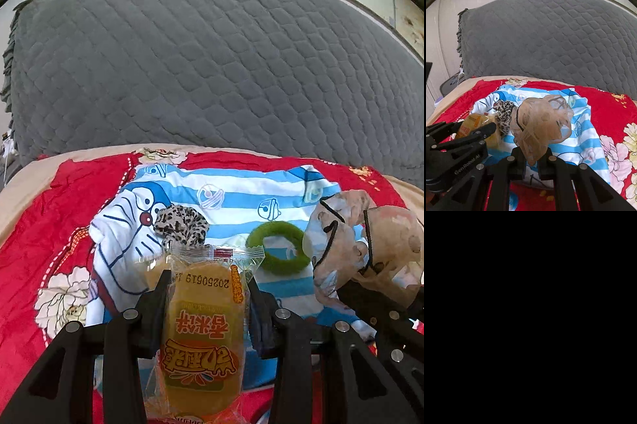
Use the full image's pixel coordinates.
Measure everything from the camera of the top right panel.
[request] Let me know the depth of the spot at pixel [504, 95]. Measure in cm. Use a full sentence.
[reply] The camera is separated from the spot at pixel [504, 95] by 32.0 centimeters.
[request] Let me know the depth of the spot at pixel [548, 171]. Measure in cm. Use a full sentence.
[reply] The camera is separated from the spot at pixel [548, 171] by 6.3 centimeters.
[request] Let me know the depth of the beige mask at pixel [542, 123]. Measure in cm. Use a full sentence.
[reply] The camera is separated from the beige mask at pixel [542, 123] by 8.5 centimeters.
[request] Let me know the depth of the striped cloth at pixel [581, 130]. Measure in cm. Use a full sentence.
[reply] The camera is separated from the striped cloth at pixel [581, 130] by 20.0 centimeters.
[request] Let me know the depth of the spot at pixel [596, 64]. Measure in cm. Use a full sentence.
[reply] The camera is separated from the spot at pixel [596, 64] by 38.4 centimeters.
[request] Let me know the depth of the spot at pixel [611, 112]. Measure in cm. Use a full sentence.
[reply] The camera is separated from the spot at pixel [611, 112] by 25.7 centimeters.
